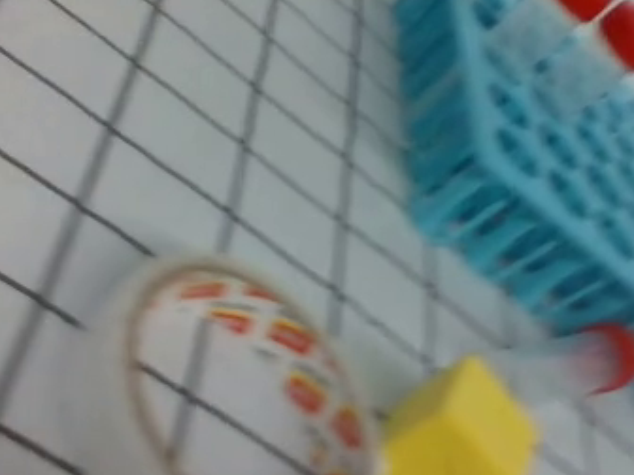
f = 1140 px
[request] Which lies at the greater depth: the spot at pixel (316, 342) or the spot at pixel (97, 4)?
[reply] spot at pixel (97, 4)
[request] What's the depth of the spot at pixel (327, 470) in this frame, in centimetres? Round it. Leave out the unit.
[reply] 32
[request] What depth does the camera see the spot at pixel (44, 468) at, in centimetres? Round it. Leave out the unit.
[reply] 26
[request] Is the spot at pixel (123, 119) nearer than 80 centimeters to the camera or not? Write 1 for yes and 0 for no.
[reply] 1
